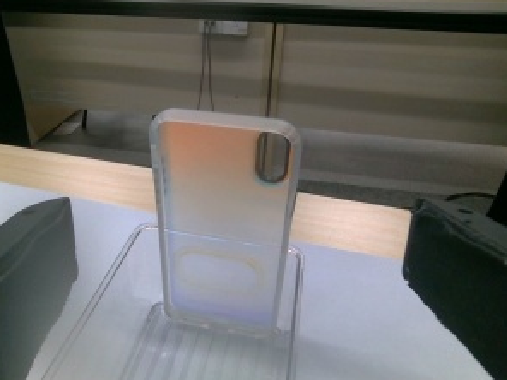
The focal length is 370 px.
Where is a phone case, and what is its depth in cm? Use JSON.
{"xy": [226, 156], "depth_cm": 18.3}
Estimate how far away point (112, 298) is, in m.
0.27
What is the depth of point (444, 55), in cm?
117.6
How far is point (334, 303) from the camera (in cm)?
26.5
